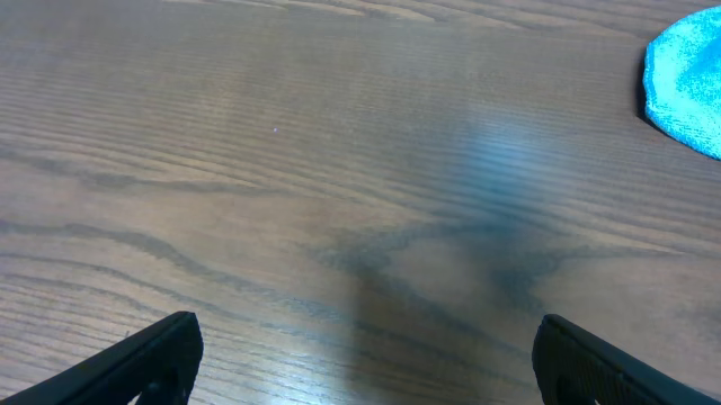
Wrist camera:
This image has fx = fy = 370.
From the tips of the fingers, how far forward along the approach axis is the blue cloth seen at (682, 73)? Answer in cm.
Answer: 19.5 cm.
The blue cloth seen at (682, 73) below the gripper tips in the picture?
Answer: No.
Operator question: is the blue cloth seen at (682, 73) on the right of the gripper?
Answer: Yes
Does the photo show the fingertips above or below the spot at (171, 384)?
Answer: Above.
